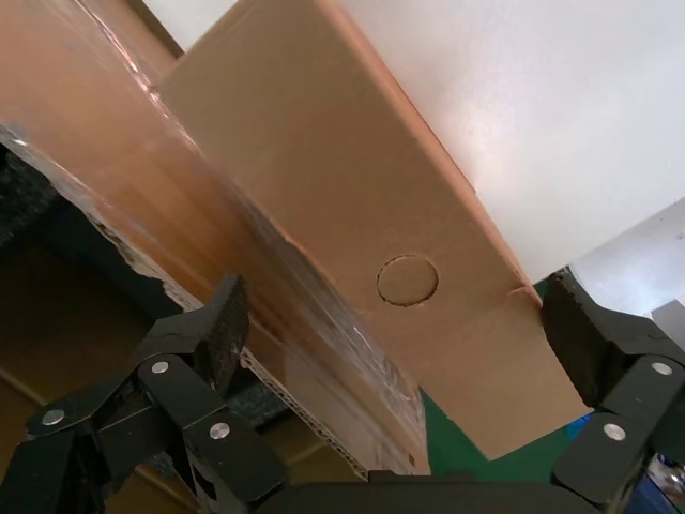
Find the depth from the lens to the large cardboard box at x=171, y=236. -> ~211 millimetres
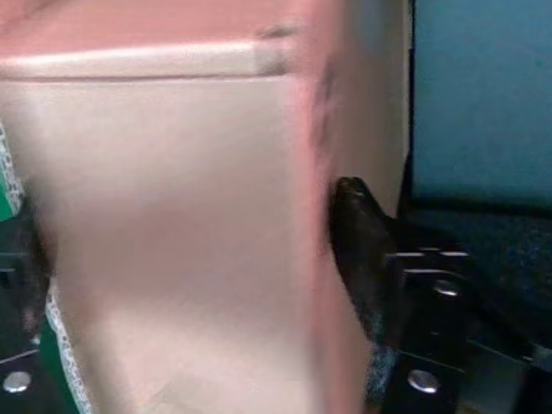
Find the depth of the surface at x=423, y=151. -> ~398 millimetres
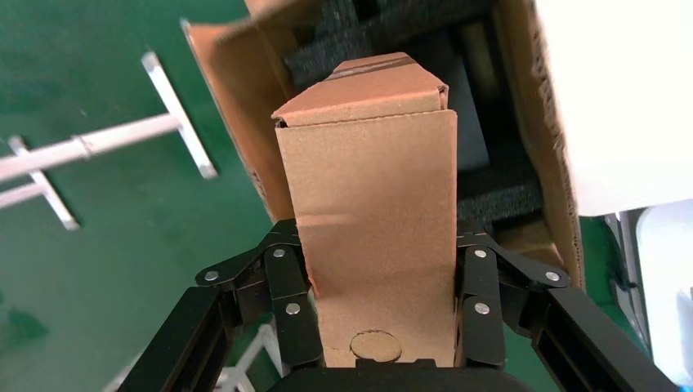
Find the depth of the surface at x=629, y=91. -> ~432 millimetres
